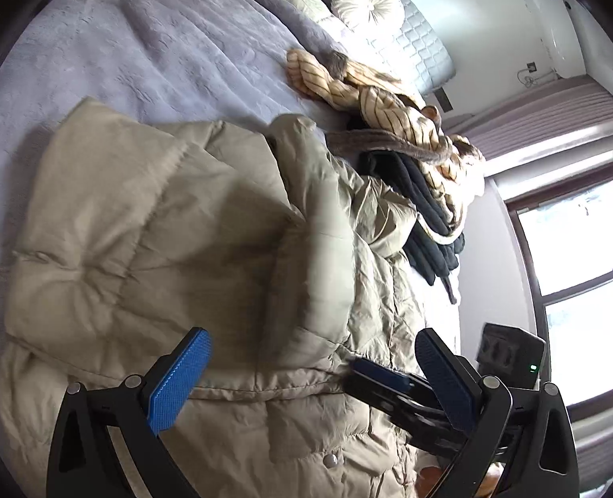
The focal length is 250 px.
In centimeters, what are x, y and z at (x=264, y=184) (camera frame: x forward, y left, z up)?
(20.7, 3.6, 5.6)

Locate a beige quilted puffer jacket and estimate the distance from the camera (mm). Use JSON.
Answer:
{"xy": [171, 241], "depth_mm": 136}

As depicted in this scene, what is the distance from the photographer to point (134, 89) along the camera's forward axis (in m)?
0.173

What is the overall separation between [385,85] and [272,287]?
635mm

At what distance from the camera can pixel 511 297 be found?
0.994 m

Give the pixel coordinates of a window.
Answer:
[580,257]

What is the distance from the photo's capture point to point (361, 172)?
437 millimetres

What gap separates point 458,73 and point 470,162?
4.737 ft

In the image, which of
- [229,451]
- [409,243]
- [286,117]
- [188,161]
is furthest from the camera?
[409,243]

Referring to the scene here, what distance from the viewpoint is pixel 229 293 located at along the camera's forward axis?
6.27 inches

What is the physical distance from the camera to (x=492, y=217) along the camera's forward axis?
119.5 centimetres

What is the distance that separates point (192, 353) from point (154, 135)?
141mm

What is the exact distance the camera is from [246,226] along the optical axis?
17.6 cm

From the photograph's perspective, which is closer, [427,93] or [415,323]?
[415,323]

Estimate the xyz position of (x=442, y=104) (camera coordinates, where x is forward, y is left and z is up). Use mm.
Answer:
(1559, -1113, 1211)

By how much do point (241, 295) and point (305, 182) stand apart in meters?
0.128

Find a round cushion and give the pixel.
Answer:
(366,6)

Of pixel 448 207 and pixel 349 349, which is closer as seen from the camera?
pixel 349 349

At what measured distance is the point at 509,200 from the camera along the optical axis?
1.279 meters

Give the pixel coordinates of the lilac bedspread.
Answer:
(110, 46)

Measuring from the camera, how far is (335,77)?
0.500 meters
